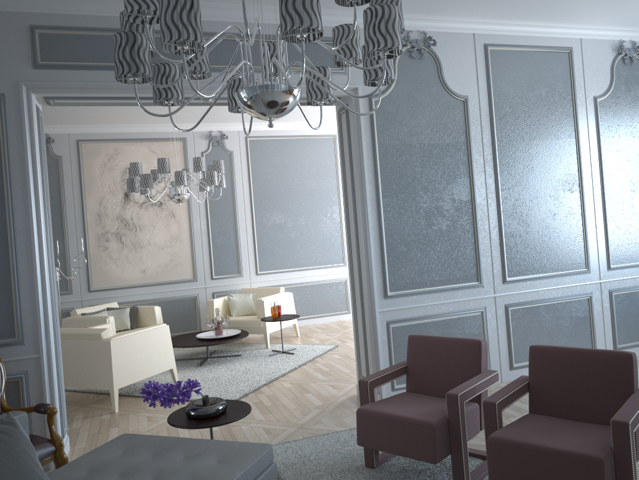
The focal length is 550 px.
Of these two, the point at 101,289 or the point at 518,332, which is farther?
the point at 101,289

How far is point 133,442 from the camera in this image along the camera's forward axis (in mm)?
2503

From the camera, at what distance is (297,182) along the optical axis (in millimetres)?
7536

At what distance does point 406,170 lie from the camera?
399cm

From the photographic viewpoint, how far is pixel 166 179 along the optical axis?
6.98 metres

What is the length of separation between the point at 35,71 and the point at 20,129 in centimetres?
35

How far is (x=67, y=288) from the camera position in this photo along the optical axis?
659 centimetres

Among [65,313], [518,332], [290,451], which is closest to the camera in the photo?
[290,451]

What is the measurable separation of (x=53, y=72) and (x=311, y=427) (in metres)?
2.69

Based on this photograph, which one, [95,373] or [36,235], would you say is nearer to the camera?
[36,235]

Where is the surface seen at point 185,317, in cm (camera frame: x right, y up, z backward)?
(-170, -111, -701)

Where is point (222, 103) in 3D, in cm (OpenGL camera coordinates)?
(-67, 87, -382)

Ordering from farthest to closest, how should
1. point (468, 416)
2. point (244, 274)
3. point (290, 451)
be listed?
point (244, 274)
point (290, 451)
point (468, 416)

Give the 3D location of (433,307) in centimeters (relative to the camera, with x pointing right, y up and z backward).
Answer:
(83, -56, -403)

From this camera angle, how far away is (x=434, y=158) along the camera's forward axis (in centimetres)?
407

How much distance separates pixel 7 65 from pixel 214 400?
7.37 ft

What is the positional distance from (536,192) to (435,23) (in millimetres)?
1524

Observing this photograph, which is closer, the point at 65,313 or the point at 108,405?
the point at 108,405

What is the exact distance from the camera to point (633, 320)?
4.64 metres

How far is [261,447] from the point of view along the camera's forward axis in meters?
2.31

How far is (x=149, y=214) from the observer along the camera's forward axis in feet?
22.7

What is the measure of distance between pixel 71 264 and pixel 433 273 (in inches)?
180

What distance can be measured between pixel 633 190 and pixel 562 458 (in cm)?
335
